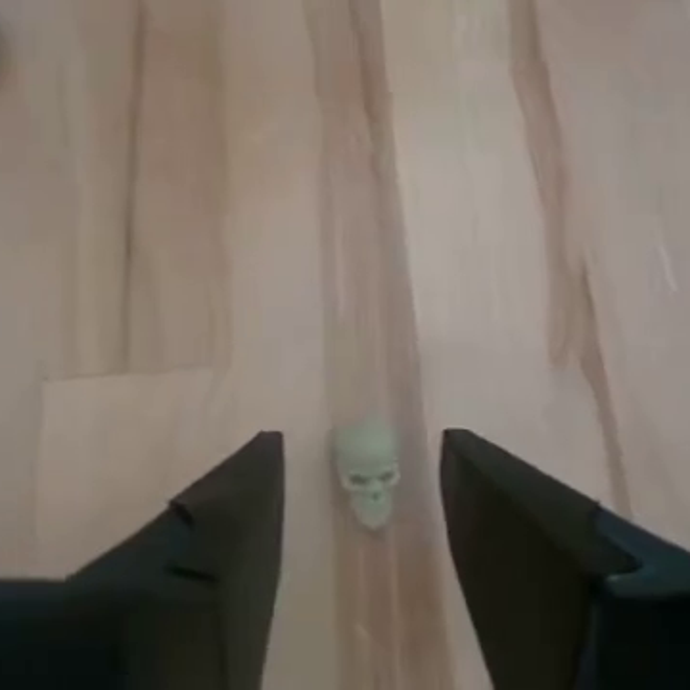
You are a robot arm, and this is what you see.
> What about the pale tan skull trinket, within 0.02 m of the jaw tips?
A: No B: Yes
A
